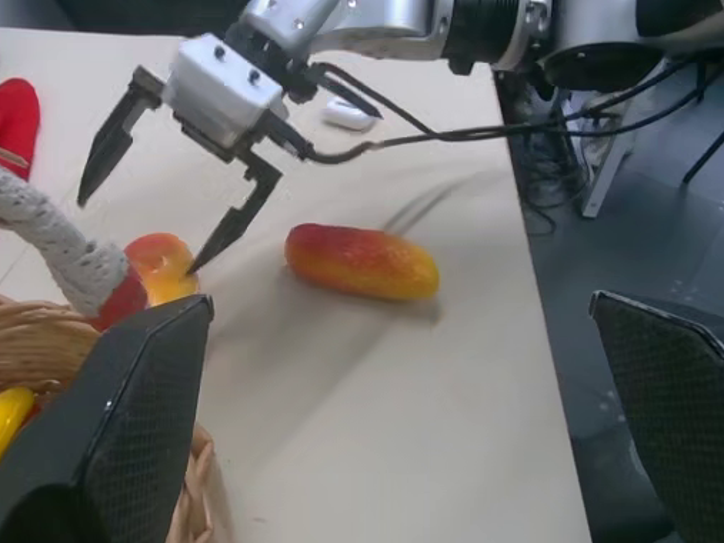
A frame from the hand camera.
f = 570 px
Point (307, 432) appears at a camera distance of three hundred fourteen millimetres.
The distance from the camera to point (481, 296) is three hundred ninety-eight millimetres.
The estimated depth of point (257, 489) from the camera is two hundred eighty-six millimetres.
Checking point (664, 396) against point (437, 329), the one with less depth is point (664, 396).
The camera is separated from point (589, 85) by three hundred sixty-two millimetres.
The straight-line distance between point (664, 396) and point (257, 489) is two hundred forty-four millimetres.
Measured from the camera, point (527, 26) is three hundred forty-six millimetres away.
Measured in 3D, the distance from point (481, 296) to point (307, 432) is one hundred fifty-nine millimetres.
